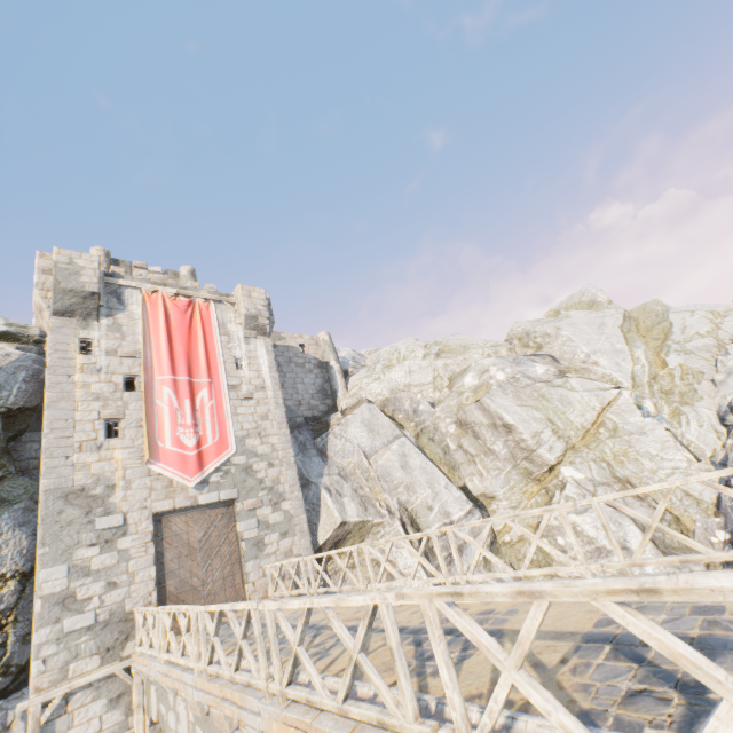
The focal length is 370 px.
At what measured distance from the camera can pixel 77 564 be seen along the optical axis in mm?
11242

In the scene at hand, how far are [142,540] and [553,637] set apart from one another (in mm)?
13001

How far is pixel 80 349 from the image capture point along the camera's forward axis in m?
15.2

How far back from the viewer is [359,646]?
3.65 m

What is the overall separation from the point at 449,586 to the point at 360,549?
1574 cm

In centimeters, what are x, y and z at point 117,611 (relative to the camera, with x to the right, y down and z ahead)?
(-770, 756, 1133)

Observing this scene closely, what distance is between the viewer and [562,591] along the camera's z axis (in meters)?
2.29

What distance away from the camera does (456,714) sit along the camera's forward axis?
2.82 m

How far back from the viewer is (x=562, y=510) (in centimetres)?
625

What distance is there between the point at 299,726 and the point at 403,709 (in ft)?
6.16

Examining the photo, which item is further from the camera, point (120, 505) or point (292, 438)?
point (292, 438)

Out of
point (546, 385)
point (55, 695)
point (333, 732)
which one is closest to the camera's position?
point (333, 732)

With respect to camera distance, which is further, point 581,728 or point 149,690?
point 149,690

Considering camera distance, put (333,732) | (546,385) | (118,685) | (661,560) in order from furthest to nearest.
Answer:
1. (546,385)
2. (118,685)
3. (661,560)
4. (333,732)

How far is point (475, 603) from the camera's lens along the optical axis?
6645 mm

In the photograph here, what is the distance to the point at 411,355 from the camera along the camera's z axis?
26312mm

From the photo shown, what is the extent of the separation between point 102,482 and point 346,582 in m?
10.6

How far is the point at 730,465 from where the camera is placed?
1481 centimetres

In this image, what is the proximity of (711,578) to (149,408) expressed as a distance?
16239mm

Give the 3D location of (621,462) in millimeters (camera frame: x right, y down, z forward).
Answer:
(11853, 4448, 17047)

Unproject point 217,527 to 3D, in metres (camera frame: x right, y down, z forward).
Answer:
(-5.82, 6.26, 14.27)

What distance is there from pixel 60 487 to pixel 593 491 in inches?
814

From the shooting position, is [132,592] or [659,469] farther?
[659,469]
